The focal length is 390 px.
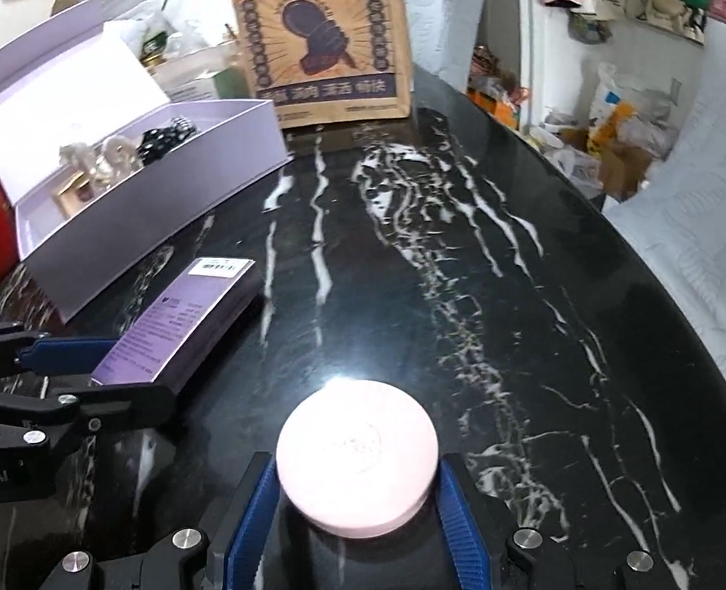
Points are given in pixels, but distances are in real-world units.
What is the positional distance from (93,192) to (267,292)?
293 mm

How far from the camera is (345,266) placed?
0.686 feet

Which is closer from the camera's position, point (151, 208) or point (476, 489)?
point (476, 489)

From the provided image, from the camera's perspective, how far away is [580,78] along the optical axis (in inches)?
64.87

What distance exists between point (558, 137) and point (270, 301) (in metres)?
2.125

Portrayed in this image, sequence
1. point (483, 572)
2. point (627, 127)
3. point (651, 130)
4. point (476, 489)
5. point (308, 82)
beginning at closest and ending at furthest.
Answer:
point (483, 572), point (476, 489), point (308, 82), point (651, 130), point (627, 127)

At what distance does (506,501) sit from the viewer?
0.112m

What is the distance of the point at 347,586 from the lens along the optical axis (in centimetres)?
9.8

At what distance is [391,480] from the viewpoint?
10.2 centimetres

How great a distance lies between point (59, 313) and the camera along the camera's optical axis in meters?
0.232

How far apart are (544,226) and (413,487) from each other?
0.177m

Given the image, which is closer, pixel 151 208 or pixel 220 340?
pixel 220 340

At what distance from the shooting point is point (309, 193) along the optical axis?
27.4cm

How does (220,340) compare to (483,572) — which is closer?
(483,572)

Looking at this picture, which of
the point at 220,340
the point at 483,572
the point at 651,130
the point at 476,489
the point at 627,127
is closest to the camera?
the point at 483,572

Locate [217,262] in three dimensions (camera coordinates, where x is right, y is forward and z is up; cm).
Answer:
(-7.6, 19.7, 1.9)

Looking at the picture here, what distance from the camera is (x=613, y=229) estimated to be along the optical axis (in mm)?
212

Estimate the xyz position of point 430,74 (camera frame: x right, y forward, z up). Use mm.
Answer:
(100, 527, 339)

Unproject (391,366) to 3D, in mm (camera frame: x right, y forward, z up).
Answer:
(12, 159, -29)

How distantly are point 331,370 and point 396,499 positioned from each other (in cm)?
7.1

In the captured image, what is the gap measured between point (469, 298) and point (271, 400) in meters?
0.101

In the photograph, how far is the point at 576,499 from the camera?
0.351ft

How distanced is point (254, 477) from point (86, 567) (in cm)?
5.4
